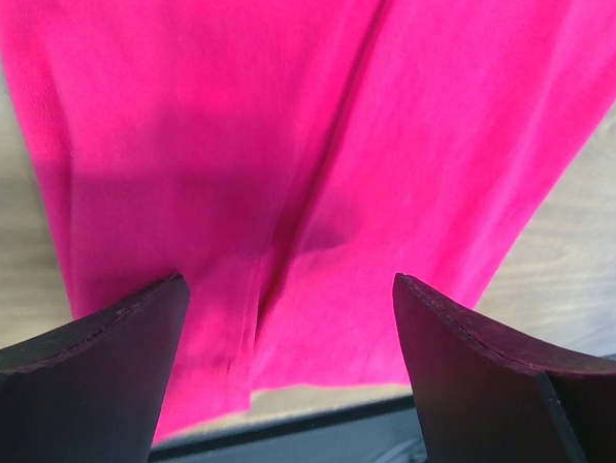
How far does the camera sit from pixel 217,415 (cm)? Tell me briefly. The camera is separated from pixel 217,415 by 19.3 cm.
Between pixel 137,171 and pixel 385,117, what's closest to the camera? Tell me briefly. Between pixel 137,171 and pixel 385,117, the one more in the foreground is pixel 137,171.
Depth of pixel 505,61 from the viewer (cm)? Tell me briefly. The camera sees pixel 505,61 at a depth of 15.3 cm.
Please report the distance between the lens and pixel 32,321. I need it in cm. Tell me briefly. Along the camera's viewing axis, pixel 32,321 is 13.8 cm out.
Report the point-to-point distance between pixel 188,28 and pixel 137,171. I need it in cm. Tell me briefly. The real-world distance between pixel 188,28 and pixel 137,171 is approximately 4.2 cm.
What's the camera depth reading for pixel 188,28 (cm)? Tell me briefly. Along the camera's viewing axis, pixel 188,28 is 10.7 cm out.
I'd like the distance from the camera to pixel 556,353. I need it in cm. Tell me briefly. Measured from the camera, pixel 556,353 is 7.6 cm away.
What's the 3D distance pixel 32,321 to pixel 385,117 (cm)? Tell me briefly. The straight-line distance between pixel 32,321 and pixel 385,117 is 14.4 cm.
